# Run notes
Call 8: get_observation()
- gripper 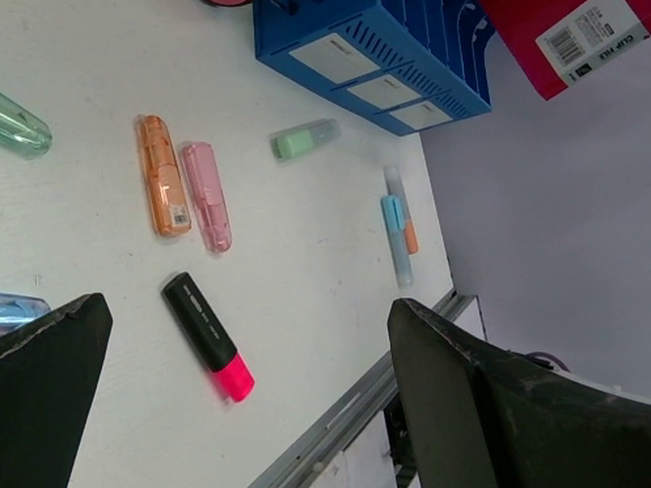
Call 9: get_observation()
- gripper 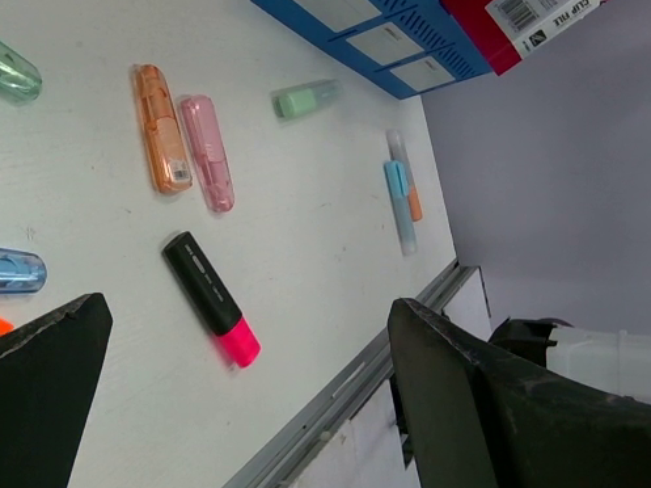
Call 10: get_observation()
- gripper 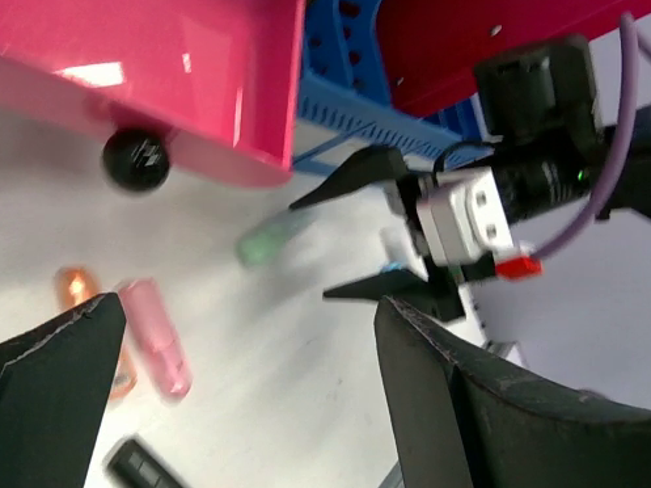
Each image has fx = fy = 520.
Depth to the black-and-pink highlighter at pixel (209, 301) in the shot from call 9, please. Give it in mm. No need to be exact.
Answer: Roughly 351 millimeters from the viewpoint.
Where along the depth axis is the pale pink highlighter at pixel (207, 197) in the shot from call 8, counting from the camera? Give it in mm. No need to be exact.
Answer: I'd say 389 millimeters.
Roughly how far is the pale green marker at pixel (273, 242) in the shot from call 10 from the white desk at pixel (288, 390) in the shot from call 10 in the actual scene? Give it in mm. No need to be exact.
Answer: Looks like 126 millimeters.
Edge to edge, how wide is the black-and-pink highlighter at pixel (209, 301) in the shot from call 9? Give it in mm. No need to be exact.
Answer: About 25 millimeters.
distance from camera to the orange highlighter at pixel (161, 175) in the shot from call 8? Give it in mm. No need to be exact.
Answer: Maybe 356 millimeters.
